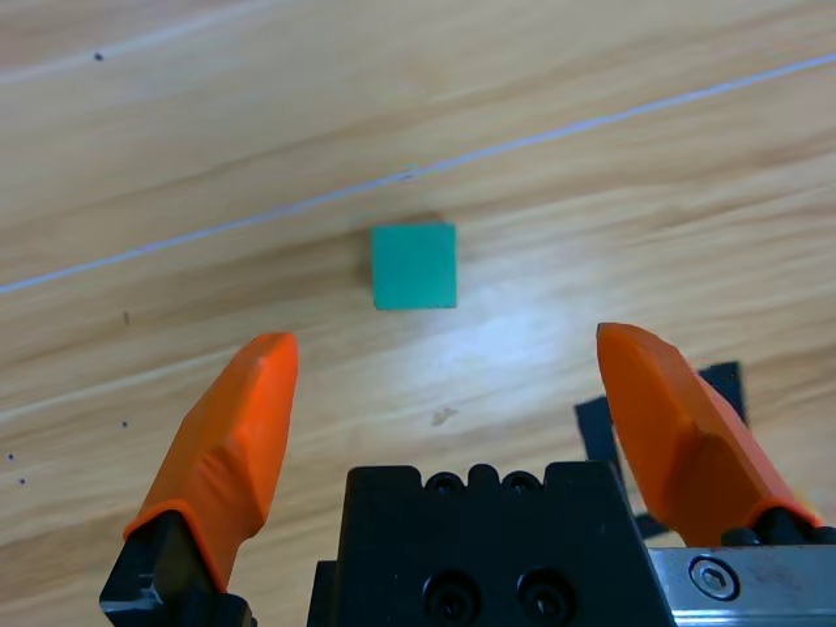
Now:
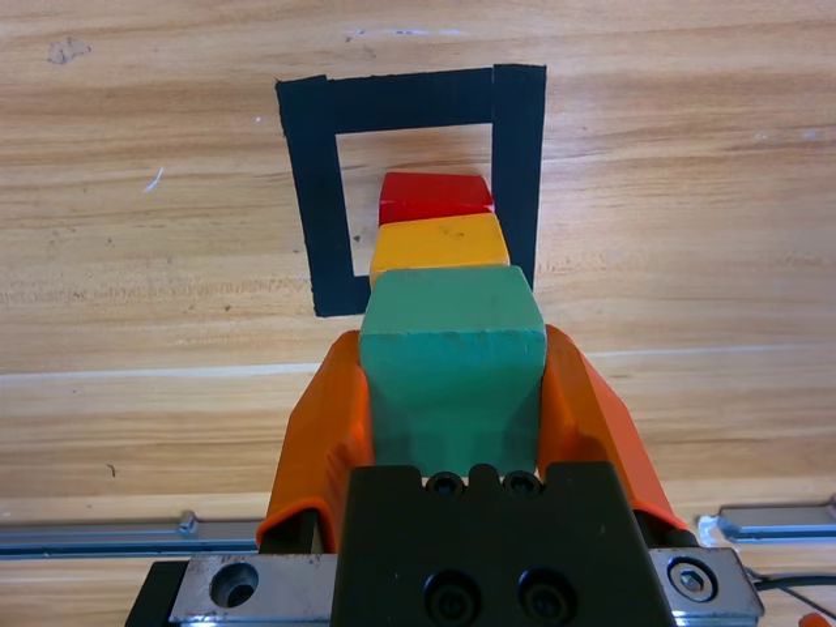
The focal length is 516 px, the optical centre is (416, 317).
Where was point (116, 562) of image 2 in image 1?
out of view
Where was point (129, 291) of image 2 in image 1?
hidden
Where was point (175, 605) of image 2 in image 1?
on the gripper
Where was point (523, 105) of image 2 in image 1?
[727, 383]
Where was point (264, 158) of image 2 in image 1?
[566, 451]
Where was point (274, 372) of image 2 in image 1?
hidden
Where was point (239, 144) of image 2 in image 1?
[550, 446]
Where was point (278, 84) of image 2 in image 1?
[575, 405]
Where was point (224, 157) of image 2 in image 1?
[539, 456]
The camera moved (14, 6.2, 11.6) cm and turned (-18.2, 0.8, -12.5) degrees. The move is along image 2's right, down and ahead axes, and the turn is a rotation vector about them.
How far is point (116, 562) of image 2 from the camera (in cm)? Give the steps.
Match in image 1: out of view, so can't triangulate
Depth ≈ 34.1 cm
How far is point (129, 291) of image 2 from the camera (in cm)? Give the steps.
Match in image 1: hidden, so can't triangulate
Depth ≈ 24.1 cm
